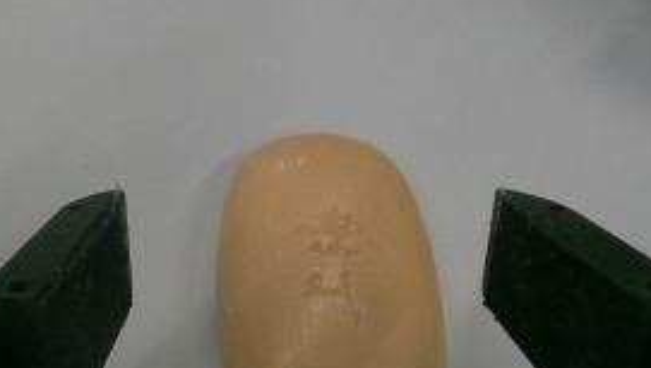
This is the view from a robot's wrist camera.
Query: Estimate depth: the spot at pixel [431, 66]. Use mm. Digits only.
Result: 203
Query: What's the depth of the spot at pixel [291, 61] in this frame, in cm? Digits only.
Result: 19.5
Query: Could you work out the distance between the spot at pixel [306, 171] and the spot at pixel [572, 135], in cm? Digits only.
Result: 10.5
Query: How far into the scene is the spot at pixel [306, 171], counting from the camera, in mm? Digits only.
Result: 146
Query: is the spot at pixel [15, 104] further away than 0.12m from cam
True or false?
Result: True
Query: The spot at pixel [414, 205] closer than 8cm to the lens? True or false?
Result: False
